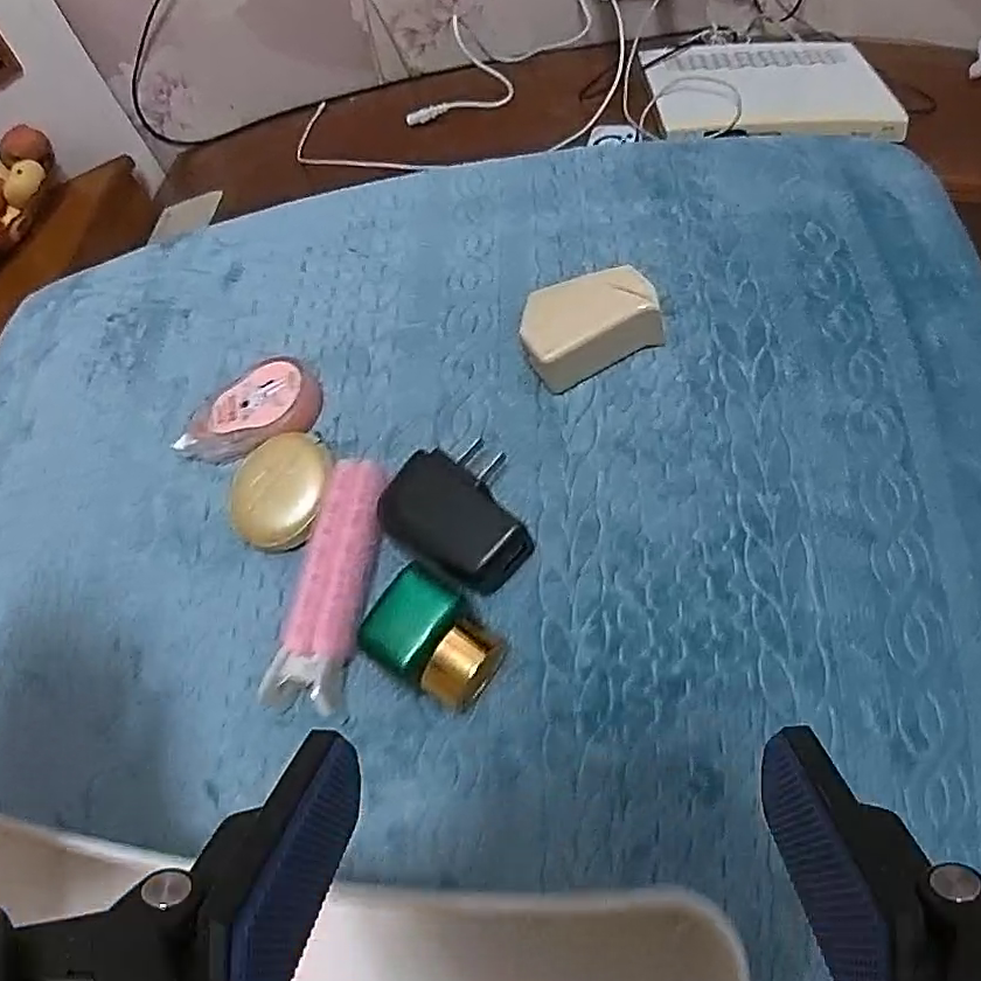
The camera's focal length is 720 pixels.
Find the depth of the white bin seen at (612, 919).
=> About 21.6 cm
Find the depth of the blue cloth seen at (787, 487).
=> About 26.9 cm
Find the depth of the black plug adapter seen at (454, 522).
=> About 26.1 cm
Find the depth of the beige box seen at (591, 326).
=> About 28.4 cm
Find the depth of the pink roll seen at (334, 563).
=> About 26.6 cm
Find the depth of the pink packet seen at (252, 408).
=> About 30.9 cm
